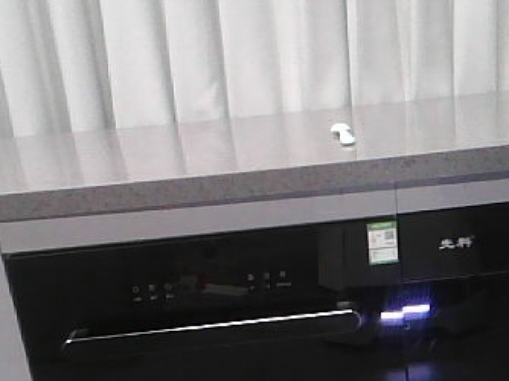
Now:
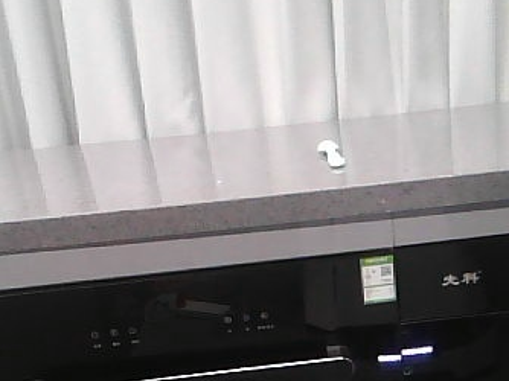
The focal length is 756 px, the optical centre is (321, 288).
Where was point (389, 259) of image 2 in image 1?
[392, 225]
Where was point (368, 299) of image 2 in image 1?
[373, 260]
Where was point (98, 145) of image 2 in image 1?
[131, 129]
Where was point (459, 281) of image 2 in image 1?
[454, 245]
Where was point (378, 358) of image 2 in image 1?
[382, 315]
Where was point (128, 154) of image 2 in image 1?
[159, 136]
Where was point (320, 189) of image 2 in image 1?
[332, 162]
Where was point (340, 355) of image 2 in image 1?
[349, 309]
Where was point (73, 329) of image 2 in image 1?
[117, 284]
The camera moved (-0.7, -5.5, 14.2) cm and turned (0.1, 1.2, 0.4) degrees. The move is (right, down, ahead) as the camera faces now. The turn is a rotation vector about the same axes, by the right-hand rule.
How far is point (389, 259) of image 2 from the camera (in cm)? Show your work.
Same point in image 1: (392, 225)
Lens distortion: small
Without the rotation = (392, 225) rotated by (-0.1, -1.2, -0.4) degrees = (376, 226)
Shift in y = 226 - 259 = -33 px
Pixels from centre = 226 - 288 = -62 px
Depth = (focal length * move down - pixels from centre * move ahead) / shift = (756 * (-5.5) - (-62) * 14.2) / (-33) = (-4158 - (-880.4)) / (-33) = -3277.6 / (-33) = 99.3 cm
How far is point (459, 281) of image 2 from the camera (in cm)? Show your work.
Same point in image 1: (454, 245)
Lens distortion: small
Without the rotation = (454, 245) rotated by (-0.1, -1.2, -0.4) degrees = (437, 246)
Shift in y = 246 - 281 = -35 px
Pixels from centre = 246 - 288 = -42 px
Depth = (focal length * move down - pixels from centre * move ahead) / shift = (756 * (-5.5) - (-42) * 14.2) / (-35) = (-4158 - (-596.4)) / (-35) = -3561.6 / (-35) = 101.8 cm
